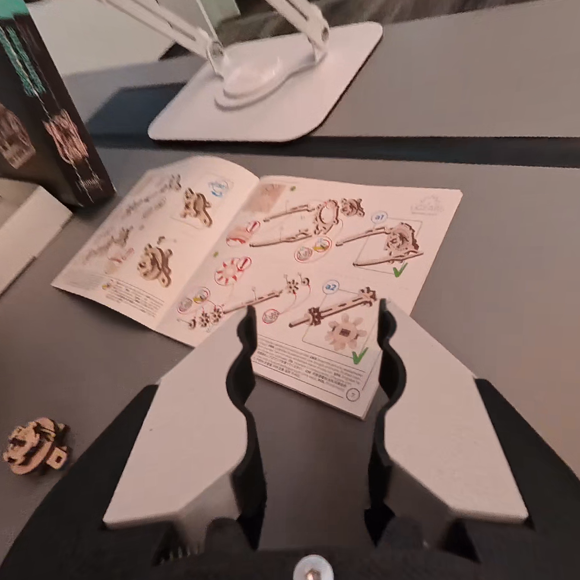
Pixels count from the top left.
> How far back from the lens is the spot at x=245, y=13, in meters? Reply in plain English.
The range from the camera to the spot at x=245, y=13 is 3.133 meters.
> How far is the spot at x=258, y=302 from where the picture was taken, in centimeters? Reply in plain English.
From where the picture was taken, the spot at x=258, y=302 is about 21.3 centimeters away.
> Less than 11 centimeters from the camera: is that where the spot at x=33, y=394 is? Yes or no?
no
